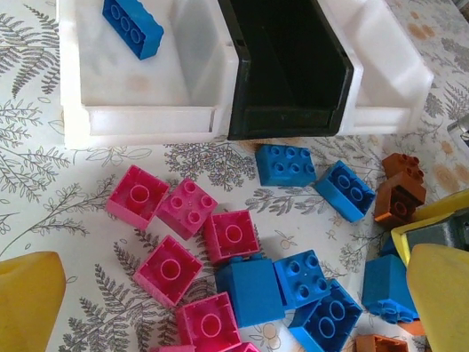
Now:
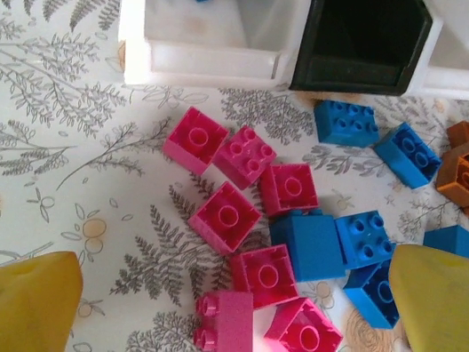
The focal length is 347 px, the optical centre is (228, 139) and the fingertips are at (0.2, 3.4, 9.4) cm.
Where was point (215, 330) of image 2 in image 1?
out of view
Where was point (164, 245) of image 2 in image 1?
[110, 304]
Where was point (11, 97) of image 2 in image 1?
out of view
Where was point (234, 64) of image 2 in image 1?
[171, 122]
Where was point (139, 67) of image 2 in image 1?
[79, 132]
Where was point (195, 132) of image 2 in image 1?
[136, 189]
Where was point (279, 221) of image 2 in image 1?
[222, 268]
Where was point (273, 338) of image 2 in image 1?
out of view
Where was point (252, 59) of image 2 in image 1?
[189, 115]
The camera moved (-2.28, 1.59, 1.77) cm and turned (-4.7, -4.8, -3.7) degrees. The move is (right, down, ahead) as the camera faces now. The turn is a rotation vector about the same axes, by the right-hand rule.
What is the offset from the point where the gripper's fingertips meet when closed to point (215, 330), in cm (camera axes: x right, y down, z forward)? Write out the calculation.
In image 1: out of view, so can't triangulate
Depth by eye ≈ 17.8 cm
Right of the camera = (x - centre x) × depth / focal length = (215 - 228) × 17.8 / 347 = -0.7 cm
Down from the camera = (y - centre y) × depth / focal length = (330 - 139) × 17.8 / 347 = 9.8 cm
From the fingertips = (right, down, depth) - fingertips = (-0.7, 9.8, 17.8) - (0.2, 3.4, 9.4) = (-0.9, 6.4, 8.4) cm
If I closed now, would that point be between the fingertips? no
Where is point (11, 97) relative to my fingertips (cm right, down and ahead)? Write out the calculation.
In image 1: out of view, so can't triangulate
Depth by eye ≈ 21.6 cm
Right of the camera ≈ -13.7 cm
Down from the camera ≈ -2.6 cm
From the fingertips = (right, down, depth) - fingertips = (-13.7, -2.6, 21.6) - (0.2, 3.4, 9.4) = (-13.9, -6.0, 12.2) cm
If I closed now, would that point be between the fingertips? no
